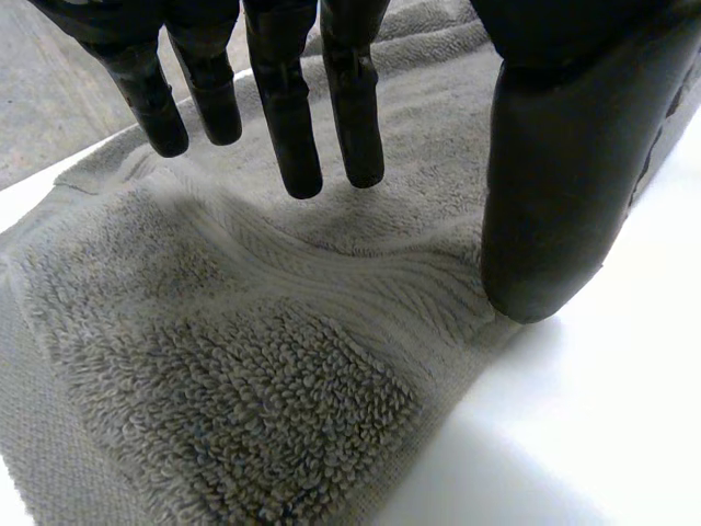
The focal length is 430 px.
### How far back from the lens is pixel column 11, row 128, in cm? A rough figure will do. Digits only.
56

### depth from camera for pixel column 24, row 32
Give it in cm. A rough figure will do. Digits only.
54

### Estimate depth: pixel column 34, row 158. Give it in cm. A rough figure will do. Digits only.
58

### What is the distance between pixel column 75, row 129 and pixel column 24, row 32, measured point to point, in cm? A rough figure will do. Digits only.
12

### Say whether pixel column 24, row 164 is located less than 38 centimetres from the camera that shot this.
no

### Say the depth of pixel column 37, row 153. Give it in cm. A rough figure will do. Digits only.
58

